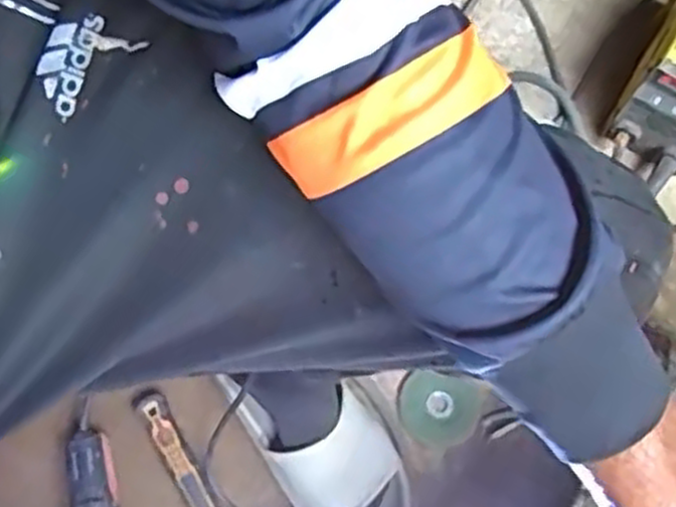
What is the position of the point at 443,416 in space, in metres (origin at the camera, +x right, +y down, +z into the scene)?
(0.111, 0.173, 0.876)

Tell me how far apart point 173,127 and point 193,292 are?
0.078m

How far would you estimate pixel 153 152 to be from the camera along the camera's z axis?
14.74 inches

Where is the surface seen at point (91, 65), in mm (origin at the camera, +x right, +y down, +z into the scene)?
(-118, -90, 377)

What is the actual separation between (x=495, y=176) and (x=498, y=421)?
0.616m

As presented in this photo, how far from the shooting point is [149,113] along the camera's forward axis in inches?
14.81

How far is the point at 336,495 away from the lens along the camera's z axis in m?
0.783

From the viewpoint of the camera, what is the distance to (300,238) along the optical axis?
0.375m

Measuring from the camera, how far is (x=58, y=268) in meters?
0.371

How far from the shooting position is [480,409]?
2.883 ft

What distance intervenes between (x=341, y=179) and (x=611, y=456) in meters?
0.143

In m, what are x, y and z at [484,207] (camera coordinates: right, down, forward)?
(0.054, -0.017, 0.301)

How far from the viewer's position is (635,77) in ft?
2.929

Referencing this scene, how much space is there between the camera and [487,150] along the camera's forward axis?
304 mm

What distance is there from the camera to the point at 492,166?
303 millimetres

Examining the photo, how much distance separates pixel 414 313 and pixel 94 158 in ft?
0.551
